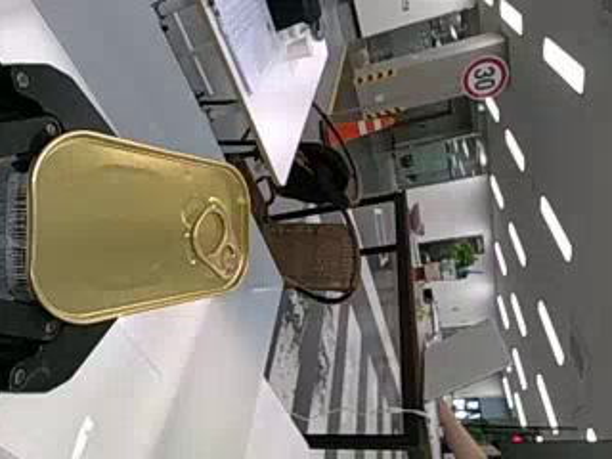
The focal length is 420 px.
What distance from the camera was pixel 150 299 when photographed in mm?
139

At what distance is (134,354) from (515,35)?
686.9 centimetres

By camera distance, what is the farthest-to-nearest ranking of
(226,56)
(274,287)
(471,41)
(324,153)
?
(471,41), (324,153), (226,56), (274,287)

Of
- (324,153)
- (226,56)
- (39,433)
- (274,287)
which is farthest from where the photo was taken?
(324,153)

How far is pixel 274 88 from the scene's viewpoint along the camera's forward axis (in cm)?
113.2

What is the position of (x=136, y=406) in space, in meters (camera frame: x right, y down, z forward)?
(-0.136, 0.142, 0.327)

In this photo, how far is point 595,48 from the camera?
3688mm

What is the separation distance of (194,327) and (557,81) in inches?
212.98

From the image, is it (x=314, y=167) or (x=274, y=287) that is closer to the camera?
(x=274, y=287)

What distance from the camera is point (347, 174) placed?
1.67 metres

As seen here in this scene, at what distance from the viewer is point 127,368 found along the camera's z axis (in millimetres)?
324

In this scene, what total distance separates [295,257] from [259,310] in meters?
1.17

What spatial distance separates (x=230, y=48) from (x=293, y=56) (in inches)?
18.47

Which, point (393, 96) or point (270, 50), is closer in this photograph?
point (270, 50)

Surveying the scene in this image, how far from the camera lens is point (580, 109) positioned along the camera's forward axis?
4.20 m

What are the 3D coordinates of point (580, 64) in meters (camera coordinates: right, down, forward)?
(2.653, -1.604, 4.034)

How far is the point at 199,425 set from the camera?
14.02 inches

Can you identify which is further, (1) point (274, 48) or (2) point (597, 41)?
(2) point (597, 41)

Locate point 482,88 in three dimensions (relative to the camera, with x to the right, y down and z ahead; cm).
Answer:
(182.0, -145.2, 428.9)

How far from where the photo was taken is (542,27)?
4789 millimetres

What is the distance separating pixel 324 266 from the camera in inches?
62.39

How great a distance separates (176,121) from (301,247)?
4.269 feet

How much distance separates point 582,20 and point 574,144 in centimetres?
124.7
